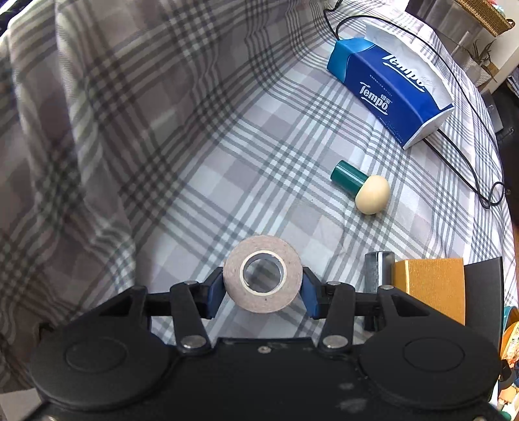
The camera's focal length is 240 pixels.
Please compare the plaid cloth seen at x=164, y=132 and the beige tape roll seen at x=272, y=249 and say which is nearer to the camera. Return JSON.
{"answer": "beige tape roll"}
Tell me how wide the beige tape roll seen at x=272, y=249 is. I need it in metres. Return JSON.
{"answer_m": 0.046}
